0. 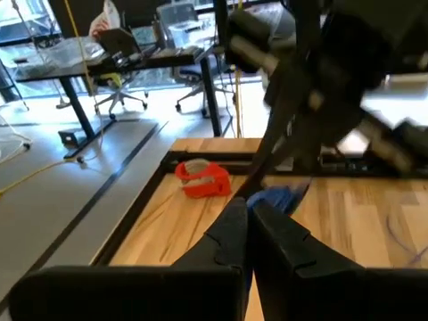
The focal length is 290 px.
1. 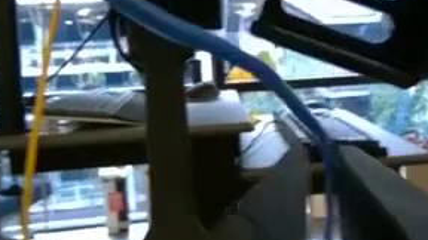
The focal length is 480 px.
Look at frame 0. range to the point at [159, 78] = 12.4 feet.
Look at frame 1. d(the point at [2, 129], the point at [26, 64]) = 0.4 feet.
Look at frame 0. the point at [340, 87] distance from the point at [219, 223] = 0.6 feet.
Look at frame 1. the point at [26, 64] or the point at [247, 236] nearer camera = The point at [247, 236].
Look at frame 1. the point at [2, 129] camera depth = 2.9 feet.
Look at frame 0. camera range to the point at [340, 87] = 0.7 feet.
